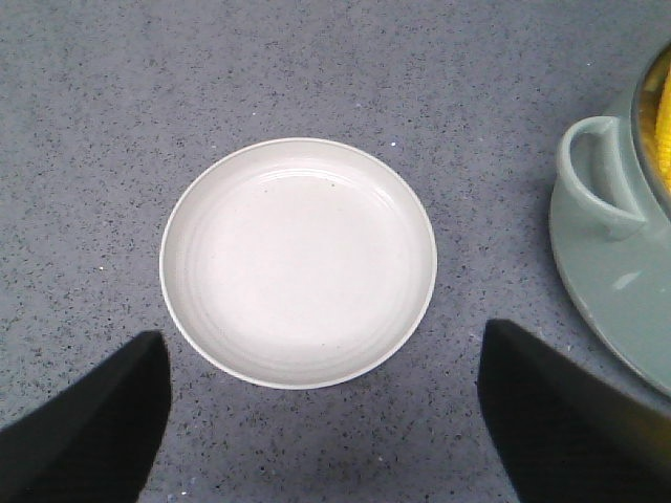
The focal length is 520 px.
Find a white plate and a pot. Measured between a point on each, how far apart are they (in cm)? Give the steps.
White plate: at (299, 261), depth: about 38.4 cm
Pot: at (611, 199), depth: about 29.6 cm
Gap across the image: about 18.4 cm
Depth gap = 38.4 - 29.6 = 8.8 cm
Total distance = sqrt(gap across the image^2 + depth gap^2) = sqrt(18.4^2 + 8.8^2) = 20.4 cm
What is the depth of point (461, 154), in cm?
44.5
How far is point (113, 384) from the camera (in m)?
0.090
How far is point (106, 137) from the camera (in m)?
0.445
